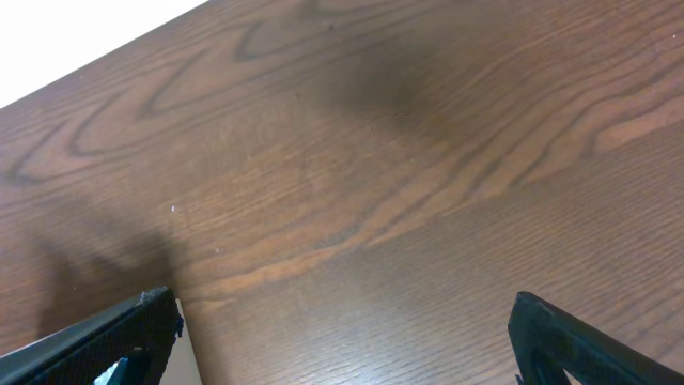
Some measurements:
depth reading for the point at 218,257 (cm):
35.9
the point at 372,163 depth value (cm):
34.4
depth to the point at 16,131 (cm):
44.5
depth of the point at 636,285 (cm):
28.2
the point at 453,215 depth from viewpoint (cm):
32.0
